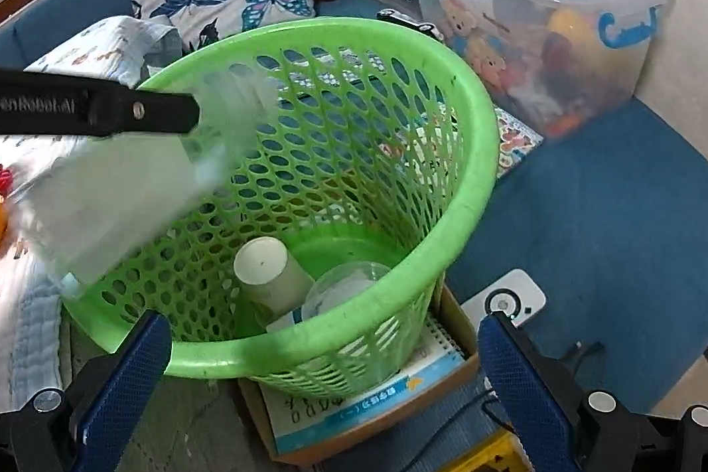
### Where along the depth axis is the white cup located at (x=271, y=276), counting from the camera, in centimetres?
32.8 cm

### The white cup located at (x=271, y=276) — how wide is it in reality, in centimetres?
5.1 cm

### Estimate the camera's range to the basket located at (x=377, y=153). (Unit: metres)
0.349 m

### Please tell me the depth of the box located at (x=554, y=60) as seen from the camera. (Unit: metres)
0.463 m

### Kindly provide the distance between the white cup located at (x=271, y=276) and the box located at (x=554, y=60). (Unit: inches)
17.8 in

